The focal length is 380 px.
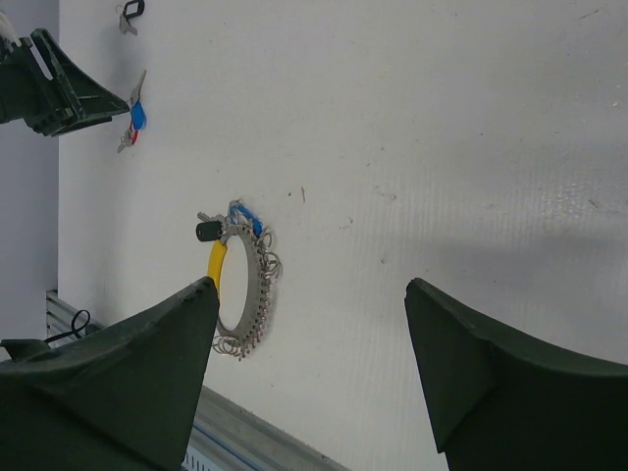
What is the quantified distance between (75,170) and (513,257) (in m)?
0.713

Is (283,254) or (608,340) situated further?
(283,254)

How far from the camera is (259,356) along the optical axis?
0.393 m

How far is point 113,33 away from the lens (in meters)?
0.563

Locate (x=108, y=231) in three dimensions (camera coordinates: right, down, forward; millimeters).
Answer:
(-326, -11, 598)

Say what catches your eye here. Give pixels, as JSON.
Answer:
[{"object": "keyring", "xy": [259, 289]}]

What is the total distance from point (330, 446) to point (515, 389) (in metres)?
0.315

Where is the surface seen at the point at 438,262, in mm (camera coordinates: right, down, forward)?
(88, 17, 273)

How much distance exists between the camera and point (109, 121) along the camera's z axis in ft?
1.765

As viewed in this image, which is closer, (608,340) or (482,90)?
(608,340)

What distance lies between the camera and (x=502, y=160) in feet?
0.801

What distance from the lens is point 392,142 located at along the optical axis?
29.2 centimetres

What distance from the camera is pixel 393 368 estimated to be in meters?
0.298

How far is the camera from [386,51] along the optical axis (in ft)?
0.957

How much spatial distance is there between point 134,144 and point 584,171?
52.6 cm

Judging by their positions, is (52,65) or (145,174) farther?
(145,174)

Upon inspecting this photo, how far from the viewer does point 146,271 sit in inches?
20.82

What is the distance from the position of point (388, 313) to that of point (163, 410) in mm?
225
